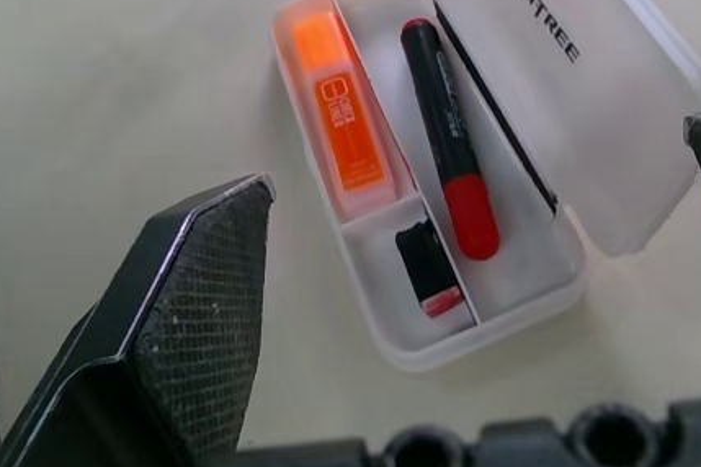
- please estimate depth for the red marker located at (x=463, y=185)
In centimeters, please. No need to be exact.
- about 26 centimeters
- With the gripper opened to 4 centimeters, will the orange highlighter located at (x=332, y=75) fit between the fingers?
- yes
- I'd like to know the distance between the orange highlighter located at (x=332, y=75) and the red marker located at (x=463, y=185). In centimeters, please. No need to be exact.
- about 8 centimeters
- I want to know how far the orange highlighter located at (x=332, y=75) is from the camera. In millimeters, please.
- about 301 millimeters
